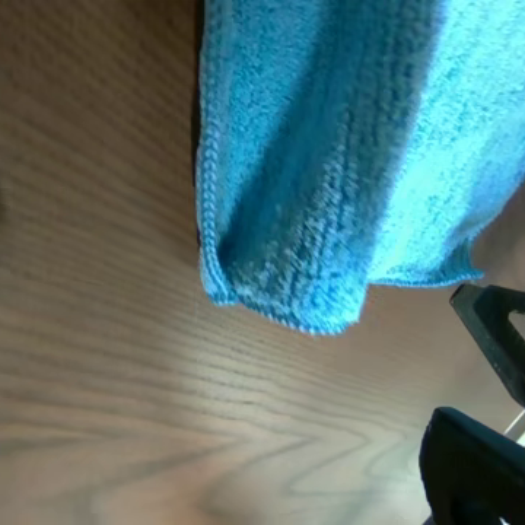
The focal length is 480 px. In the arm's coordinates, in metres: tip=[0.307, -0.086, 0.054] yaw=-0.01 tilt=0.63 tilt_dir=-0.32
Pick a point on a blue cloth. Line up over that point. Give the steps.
Blue cloth: pixel (387, 104)
Going straight down, the gripper lands at: (69, 266)
Error right in the image ~ 0.074 m
Error up in the image ~ 0.046 m
Image right, in the arm's axes = (cos(yaw), sin(yaw)) = (cos(-0.01), sin(-0.01)) = (1.000, -0.010)
Image up, in the arm's axes = (-sin(yaw), cos(yaw)) = (0.010, 1.000)
Move = error right * image right + error up * image up = 0.074 * (1.000, -0.010) + 0.046 * (0.010, 1.000) = (0.074, 0.045) m
Target = tip + move = (0.307, -0.086) + (0.074, 0.045) = (0.381, -0.041) m
Distance to move = sqrt(0.074**2 + 0.045**2) = 0.087 m
Lined up before moving (within 0.02 m)? 0.087 >= 0.02, so no
